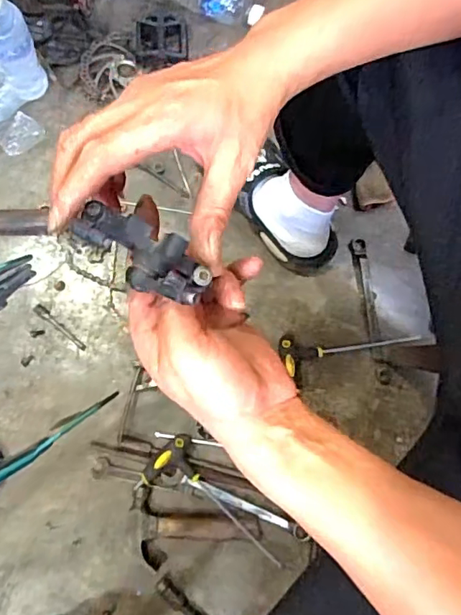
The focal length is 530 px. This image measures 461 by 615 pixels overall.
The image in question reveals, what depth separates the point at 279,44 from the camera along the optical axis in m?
0.319

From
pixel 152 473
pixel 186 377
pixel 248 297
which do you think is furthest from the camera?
pixel 248 297

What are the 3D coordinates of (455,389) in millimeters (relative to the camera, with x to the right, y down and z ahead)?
(175, 62, 460)

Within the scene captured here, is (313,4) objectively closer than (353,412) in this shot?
Yes

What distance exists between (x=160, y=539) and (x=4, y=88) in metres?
0.722

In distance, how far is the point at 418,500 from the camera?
343mm

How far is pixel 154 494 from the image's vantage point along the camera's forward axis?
760 millimetres

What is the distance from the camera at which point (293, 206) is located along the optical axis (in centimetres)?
71.8

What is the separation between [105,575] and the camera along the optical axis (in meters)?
0.746

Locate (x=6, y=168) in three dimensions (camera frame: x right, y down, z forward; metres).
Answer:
(-0.372, -0.231, 0.826)

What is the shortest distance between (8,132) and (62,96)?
4.38 inches

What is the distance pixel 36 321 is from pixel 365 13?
63.3 cm

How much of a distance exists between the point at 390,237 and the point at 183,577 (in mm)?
580

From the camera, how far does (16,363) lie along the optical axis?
2.561 feet

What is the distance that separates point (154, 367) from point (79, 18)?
789 mm

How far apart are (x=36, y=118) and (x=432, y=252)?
68.1cm

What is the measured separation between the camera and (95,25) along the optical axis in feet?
2.860

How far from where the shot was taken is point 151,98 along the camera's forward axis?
0.954 feet

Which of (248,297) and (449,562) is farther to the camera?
(248,297)

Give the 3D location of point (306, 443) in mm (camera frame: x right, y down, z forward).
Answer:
(42, 79, 334)

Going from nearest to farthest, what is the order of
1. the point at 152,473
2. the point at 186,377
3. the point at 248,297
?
the point at 186,377
the point at 152,473
the point at 248,297

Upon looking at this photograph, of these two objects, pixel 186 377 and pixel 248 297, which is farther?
pixel 248 297

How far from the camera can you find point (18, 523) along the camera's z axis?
739 millimetres
